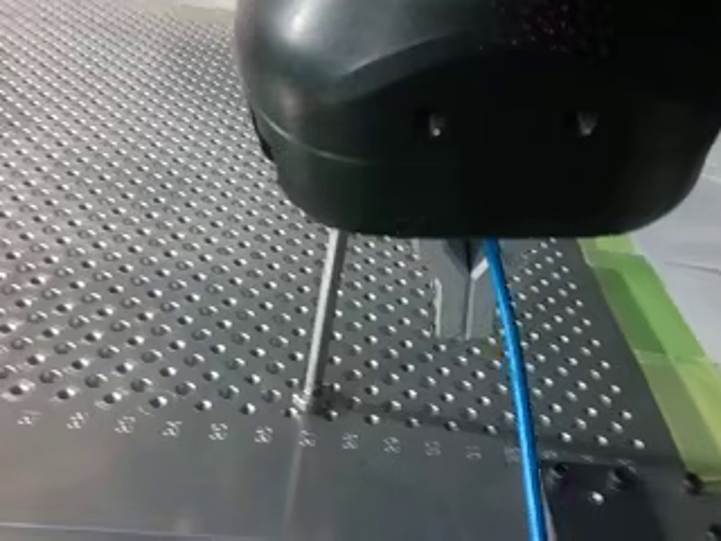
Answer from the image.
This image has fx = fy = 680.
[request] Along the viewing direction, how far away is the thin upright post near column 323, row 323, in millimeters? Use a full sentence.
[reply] Along the camera's viewing axis, the thin upright post near column 323, row 323 is 307 mm out.
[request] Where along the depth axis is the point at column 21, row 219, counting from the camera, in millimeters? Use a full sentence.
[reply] The point at column 21, row 219 sits 427 mm from the camera.
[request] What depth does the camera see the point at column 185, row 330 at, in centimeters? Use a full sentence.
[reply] Along the camera's viewing axis, the point at column 185, row 330 is 36.7 cm out.
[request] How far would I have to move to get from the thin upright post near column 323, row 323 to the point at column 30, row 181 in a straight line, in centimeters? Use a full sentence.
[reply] From the thin upright post near column 323, row 323 to the point at column 30, row 181 it is 26.4 cm.
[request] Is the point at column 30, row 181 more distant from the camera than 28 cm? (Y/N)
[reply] Y.
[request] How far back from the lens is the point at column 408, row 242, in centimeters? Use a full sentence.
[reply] From the lens, the point at column 408, row 242 is about 47.4 cm away.
